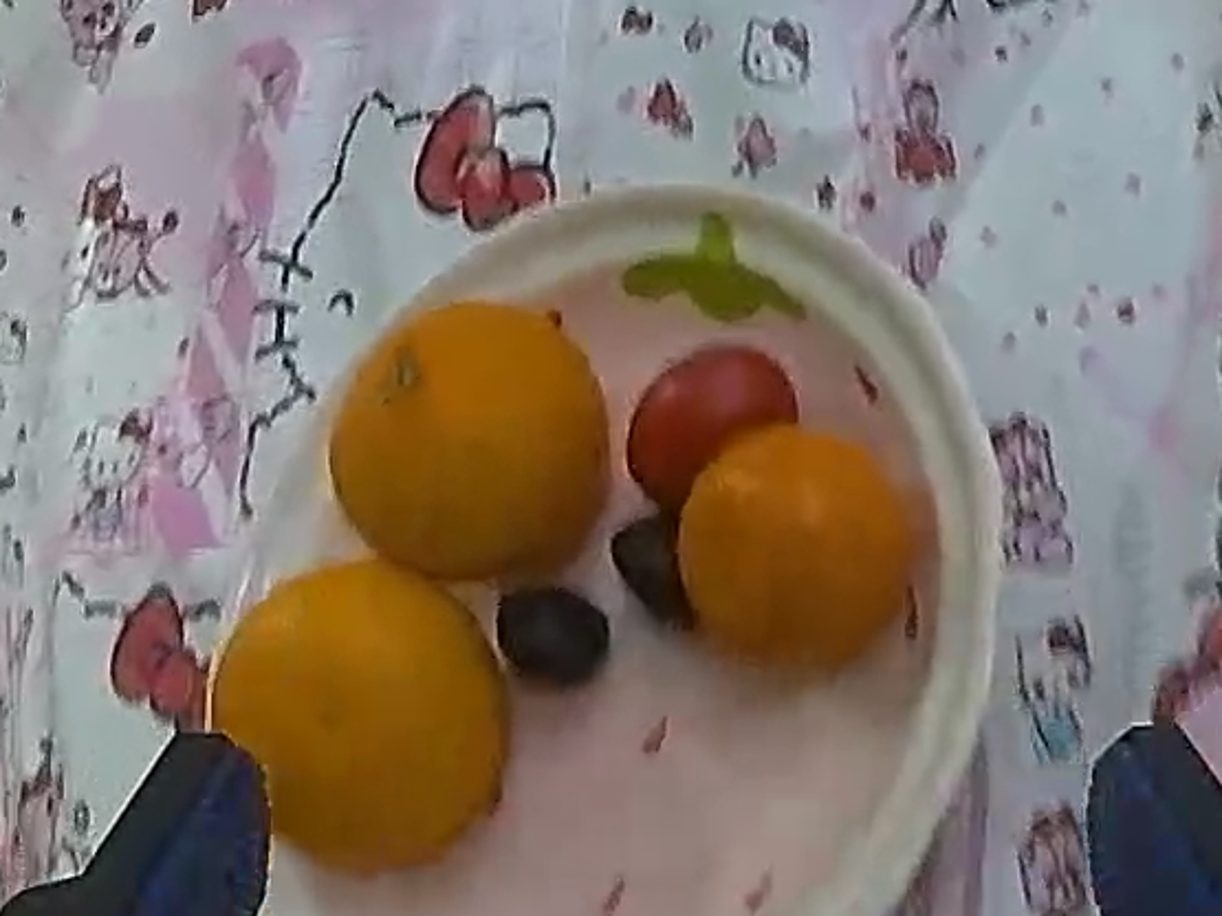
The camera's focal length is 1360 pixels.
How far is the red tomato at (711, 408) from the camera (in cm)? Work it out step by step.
True size ≈ 3.7 cm
Endpoints: (630, 470), (774, 361)
Size in pixels = √((774 − 630)² + (470 − 361)²) = 181 px
Depth = focal length × true size / size in pixels = 1360 × 3.7 / 181 = 27.8 cm
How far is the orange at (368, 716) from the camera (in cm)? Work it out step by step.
True size ≈ 6.4 cm
Endpoints: (288, 582), (446, 846)
Size in pixels = √((446 − 288)² + (846 − 582)²) = 308 px
Depth = focal length × true size / size in pixels = 1360 × 6.4 / 308 = 28.3 cm
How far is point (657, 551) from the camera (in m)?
0.270
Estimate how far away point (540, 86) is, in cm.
36.0
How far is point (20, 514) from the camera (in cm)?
45.4
